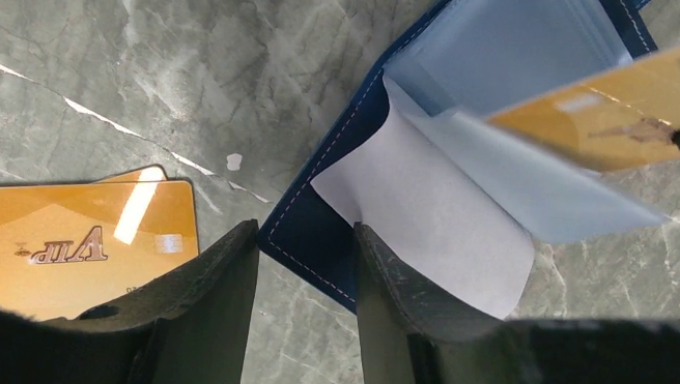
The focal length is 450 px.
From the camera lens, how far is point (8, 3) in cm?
13.5

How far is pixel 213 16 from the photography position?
14.8cm

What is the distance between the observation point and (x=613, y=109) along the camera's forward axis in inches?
4.28

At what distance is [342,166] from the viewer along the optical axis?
0.143 metres

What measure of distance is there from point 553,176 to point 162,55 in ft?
0.436

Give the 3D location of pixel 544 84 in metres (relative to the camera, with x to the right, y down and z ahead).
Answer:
(0.075, -0.040, 0.165)

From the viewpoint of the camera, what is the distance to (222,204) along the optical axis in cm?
17.7

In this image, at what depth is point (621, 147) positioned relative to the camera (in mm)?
130

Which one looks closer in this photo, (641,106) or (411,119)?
(641,106)

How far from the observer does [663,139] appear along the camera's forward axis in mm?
127

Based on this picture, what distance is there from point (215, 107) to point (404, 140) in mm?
69

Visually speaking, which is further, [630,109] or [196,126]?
[196,126]

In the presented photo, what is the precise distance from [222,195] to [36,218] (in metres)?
0.069

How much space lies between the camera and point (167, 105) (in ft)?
0.515

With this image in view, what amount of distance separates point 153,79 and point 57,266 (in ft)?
0.283

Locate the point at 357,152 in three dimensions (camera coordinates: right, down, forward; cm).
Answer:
(0.5, -1.3, 14.3)

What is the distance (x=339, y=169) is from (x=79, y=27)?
0.320 ft

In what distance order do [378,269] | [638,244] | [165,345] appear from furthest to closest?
[638,244], [378,269], [165,345]

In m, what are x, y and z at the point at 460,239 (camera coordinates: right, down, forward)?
(0.042, 0.017, 0.159)

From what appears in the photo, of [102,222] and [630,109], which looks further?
[102,222]

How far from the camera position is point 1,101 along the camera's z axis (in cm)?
14.6

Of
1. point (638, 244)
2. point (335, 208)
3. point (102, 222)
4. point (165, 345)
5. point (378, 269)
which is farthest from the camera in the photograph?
point (638, 244)

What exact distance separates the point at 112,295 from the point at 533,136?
0.170 metres
